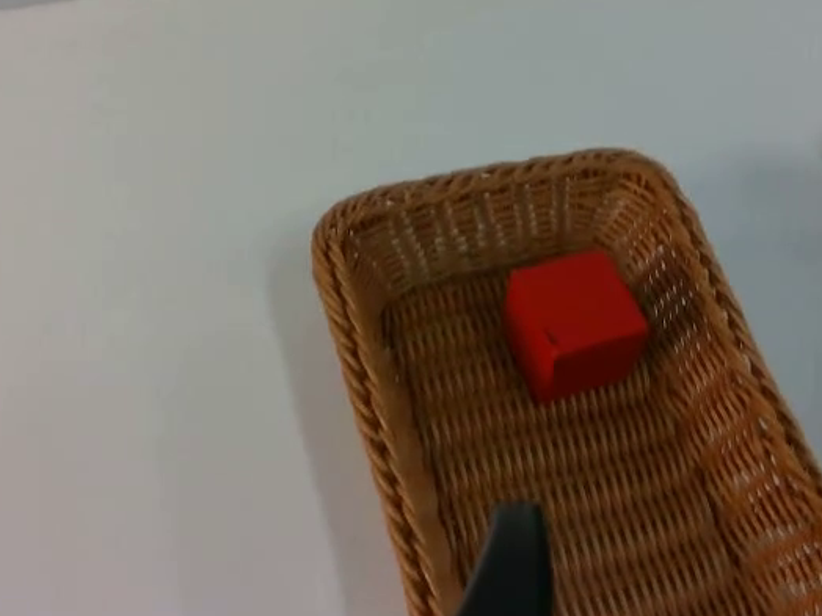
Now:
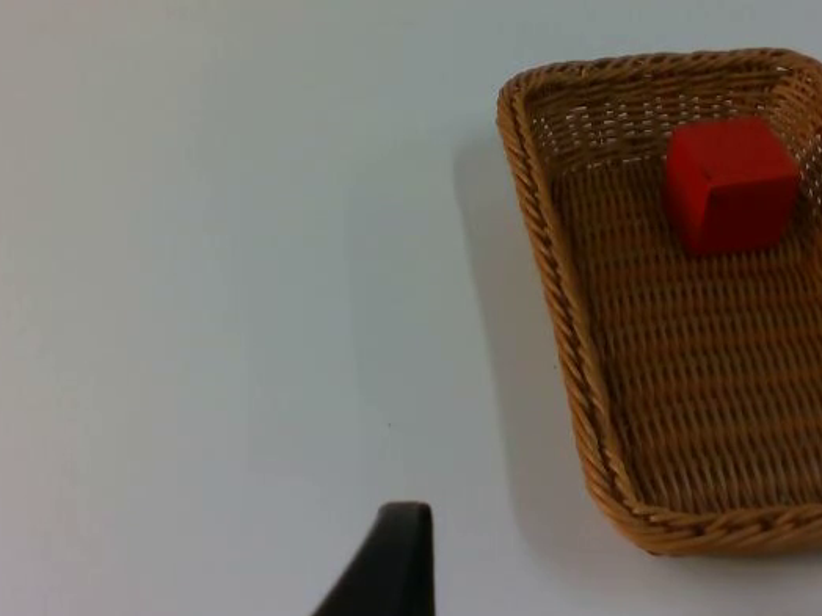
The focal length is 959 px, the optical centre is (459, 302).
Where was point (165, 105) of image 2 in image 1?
out of view
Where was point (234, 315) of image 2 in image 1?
[26, 532]
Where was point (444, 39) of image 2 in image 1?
[242, 107]
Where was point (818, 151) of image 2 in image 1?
[661, 266]
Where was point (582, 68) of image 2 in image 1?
[406, 191]
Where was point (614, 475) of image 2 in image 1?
out of view
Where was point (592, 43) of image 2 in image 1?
[411, 102]
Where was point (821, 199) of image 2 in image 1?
[666, 323]
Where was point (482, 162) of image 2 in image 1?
[301, 280]
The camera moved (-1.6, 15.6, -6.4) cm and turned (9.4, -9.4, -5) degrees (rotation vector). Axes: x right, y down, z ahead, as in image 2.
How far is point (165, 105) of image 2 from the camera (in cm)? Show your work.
Same point in image 1: out of view, so can't triangulate
Estimated depth ≈ 62.7 cm
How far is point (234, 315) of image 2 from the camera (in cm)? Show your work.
Same point in image 1: (26, 532)
Lens distortion: small
Corrected for the turn = (26, 532) rotated by (-9.4, 9.4, 5) degrees = (163, 655)
Parallax in y = 655 - 315 = 340 px
Pixels from centre = 655 - 302 = 353 px
Depth = (focal length * move down - pixels from centre * move ahead) / parallax = (959 * 15.6 - 353 * (-6.4)) / 340 = (14960.4 - (-2259.2)) / 340 = 17219.6 / 340 = 50.6 cm
